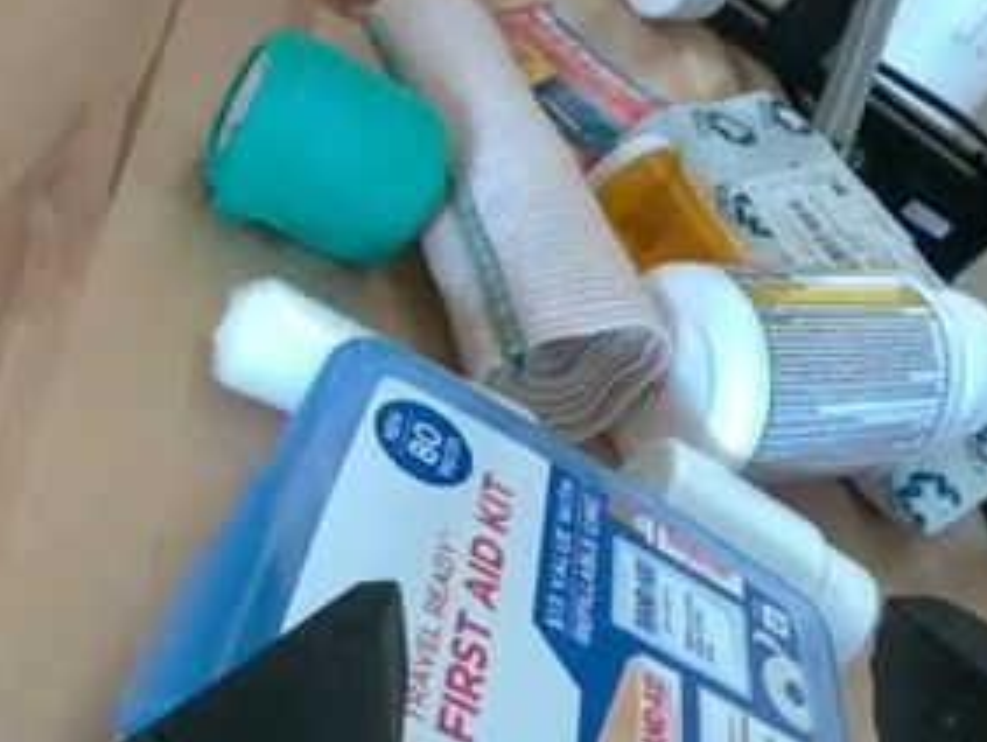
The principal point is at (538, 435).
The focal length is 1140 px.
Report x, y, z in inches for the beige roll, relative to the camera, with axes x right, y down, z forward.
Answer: [-0.1, -2.8, 13.9]
